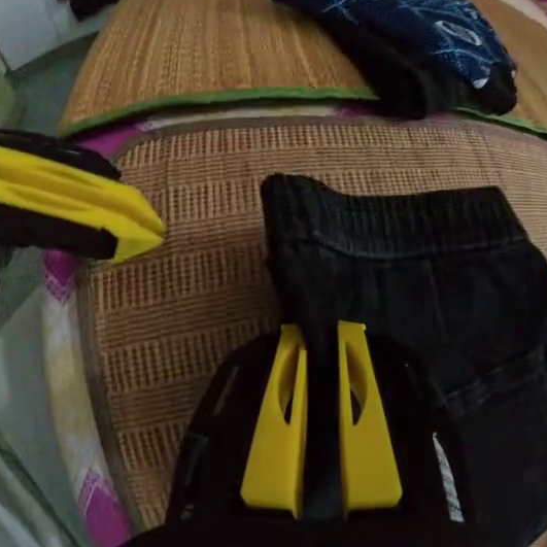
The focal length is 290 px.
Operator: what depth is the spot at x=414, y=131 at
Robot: 20.7cm
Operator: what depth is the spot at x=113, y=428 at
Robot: 13.5cm
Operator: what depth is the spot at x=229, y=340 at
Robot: 15.3cm
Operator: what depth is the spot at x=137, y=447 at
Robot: 13.4cm
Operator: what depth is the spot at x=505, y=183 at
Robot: 20.0cm
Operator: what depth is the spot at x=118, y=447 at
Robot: 13.2cm
